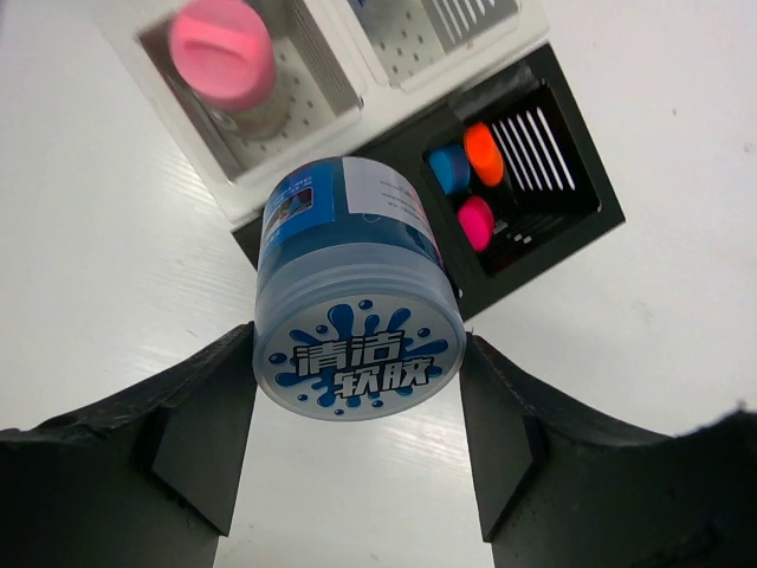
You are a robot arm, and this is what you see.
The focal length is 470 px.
Query: How broad is the round blue-white patterned tin? Tell me briefly.
Result: Close to 5.6 centimeters.
Query: What is the longest dimension of the round blue-white patterned tin? Tell me briefly.
Result: 8.6 centimeters end to end.
Query: Could you tell me how far apart the pink stick at pixel (476,223) and the round blue-white patterned tin at pixel (355,295) really are? Tell me briefly.
Result: ~15.7 centimeters
